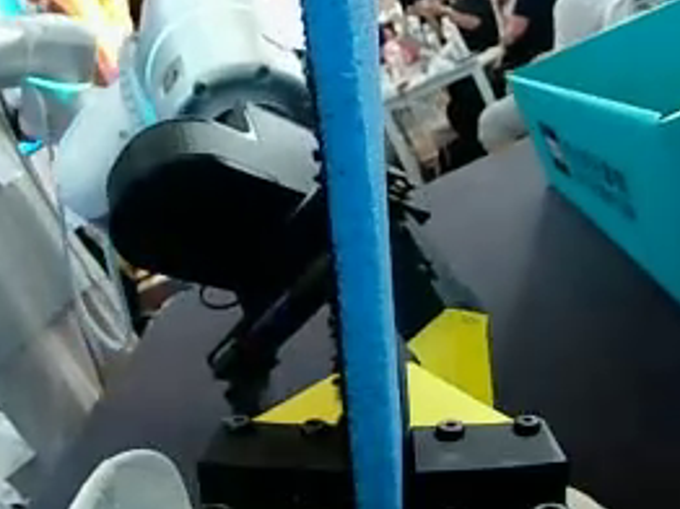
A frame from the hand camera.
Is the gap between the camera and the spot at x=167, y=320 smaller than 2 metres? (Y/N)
Y
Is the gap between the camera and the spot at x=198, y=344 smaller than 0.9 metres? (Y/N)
Y
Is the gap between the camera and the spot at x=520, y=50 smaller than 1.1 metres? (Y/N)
N
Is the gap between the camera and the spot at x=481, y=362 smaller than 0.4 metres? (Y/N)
Y
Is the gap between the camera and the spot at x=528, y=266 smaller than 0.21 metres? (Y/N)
N
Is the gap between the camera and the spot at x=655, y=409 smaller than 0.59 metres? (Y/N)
Y
